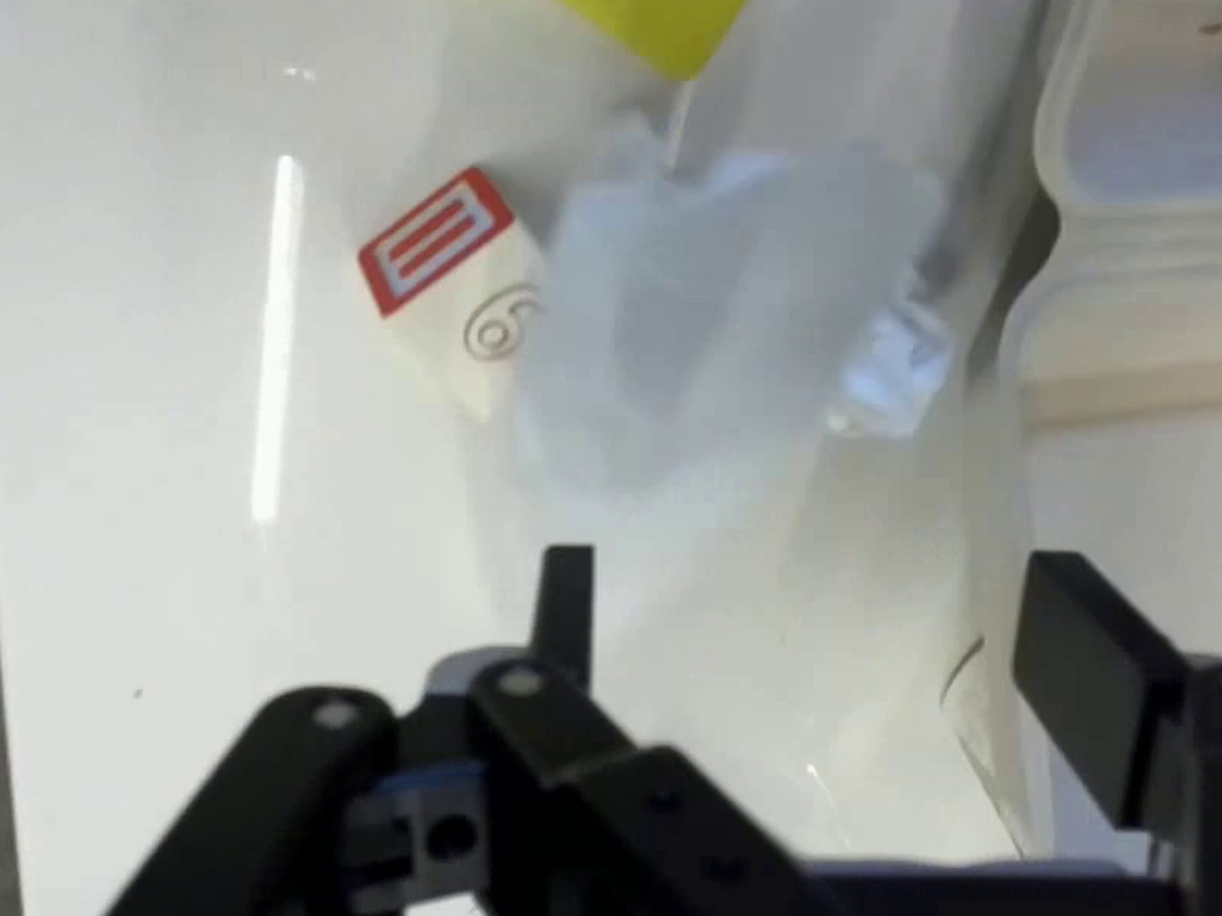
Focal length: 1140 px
Is the x-value of the small cream block at pixel 446,281 larger than that of the thin white tissue in the image?
=> no
If the small cream block at pixel 446,281 and the thin white tissue swapped places, which one would move leftward in the picture, the small cream block at pixel 446,281 or the thin white tissue?
=> the thin white tissue
